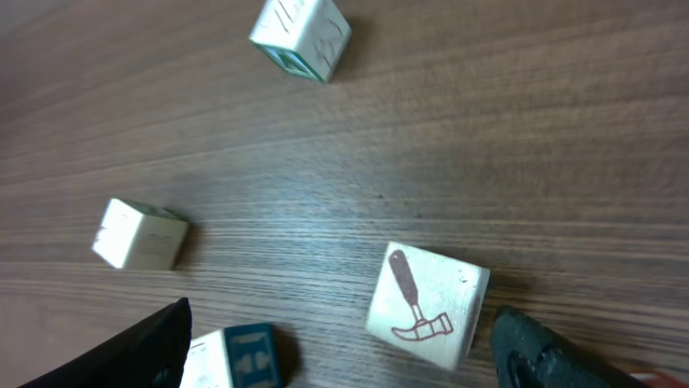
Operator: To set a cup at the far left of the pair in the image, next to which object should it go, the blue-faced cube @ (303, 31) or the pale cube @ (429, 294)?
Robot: The blue-faced cube.
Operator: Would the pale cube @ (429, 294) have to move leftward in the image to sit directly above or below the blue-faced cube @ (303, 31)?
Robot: Yes.
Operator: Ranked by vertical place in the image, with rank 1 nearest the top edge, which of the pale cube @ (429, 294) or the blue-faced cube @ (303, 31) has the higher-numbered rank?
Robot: The pale cube.
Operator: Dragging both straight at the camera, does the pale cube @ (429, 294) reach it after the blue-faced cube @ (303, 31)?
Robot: No.
